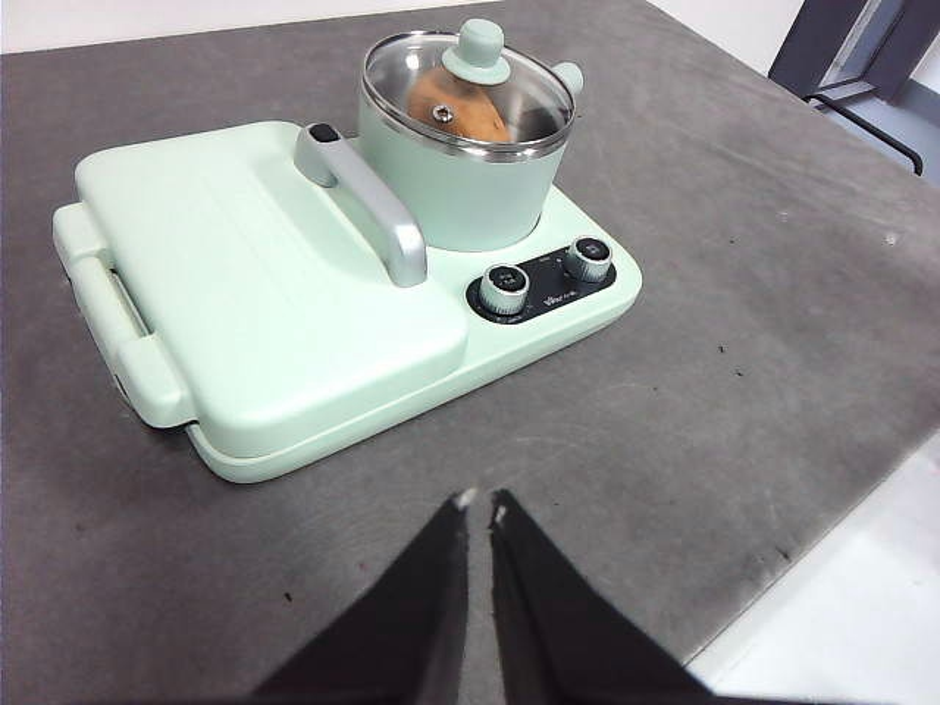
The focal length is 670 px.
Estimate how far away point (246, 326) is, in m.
0.372
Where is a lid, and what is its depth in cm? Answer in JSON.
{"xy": [461, 91], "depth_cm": 47.7}
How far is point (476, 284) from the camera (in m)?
0.479
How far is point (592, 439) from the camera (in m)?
0.484
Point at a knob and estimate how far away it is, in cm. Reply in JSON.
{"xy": [504, 285], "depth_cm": 46.8}
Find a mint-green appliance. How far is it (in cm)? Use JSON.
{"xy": [272, 301], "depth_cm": 38.8}
